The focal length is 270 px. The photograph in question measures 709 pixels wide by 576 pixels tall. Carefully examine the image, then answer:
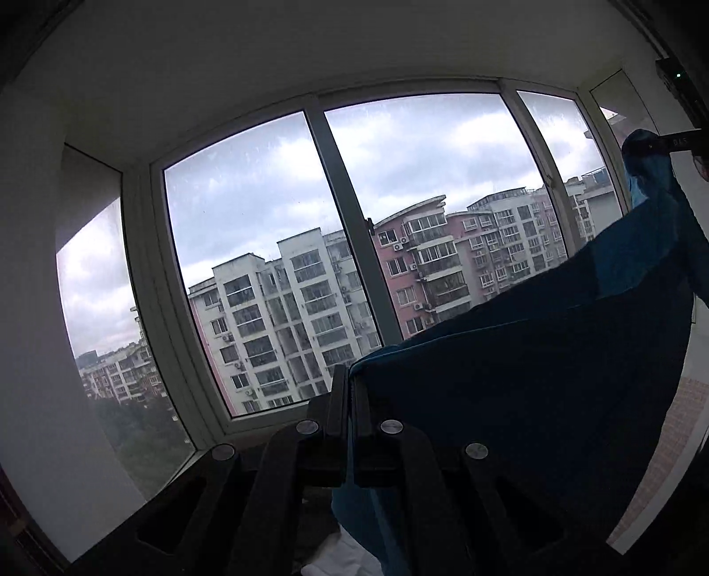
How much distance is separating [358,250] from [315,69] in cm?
67.9

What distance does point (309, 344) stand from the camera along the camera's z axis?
838 millimetres

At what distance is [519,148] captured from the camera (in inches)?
35.98

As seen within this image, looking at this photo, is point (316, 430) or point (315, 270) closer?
point (316, 430)

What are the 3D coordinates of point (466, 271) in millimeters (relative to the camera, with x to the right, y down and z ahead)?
(413, -97, 914)

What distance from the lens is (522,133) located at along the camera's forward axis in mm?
902

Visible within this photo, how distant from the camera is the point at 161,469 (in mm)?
549

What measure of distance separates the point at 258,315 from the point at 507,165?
1133 millimetres

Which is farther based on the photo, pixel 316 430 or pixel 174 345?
pixel 174 345

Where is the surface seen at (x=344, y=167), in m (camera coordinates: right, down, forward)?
(-0.022, -0.419, 0.802)

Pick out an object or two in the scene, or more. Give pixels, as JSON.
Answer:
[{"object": "blue garment", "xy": [531, 376]}]

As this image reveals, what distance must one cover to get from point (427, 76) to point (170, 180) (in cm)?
108.5

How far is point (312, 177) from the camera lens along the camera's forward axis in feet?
2.652

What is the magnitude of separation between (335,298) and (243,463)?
77.9cm

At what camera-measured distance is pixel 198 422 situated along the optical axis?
2.487 ft

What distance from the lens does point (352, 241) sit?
31.93 inches

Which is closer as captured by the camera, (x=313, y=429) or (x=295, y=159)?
(x=313, y=429)

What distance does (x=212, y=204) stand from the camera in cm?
76.8
